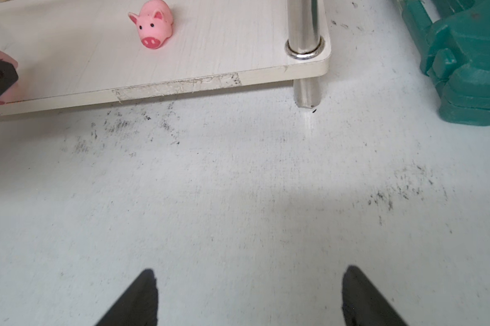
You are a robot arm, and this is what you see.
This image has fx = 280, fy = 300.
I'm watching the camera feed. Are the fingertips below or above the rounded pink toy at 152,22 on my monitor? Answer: below
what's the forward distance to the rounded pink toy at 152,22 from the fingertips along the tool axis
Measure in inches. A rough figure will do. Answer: 8
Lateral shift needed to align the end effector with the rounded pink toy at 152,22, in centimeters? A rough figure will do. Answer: left by 9
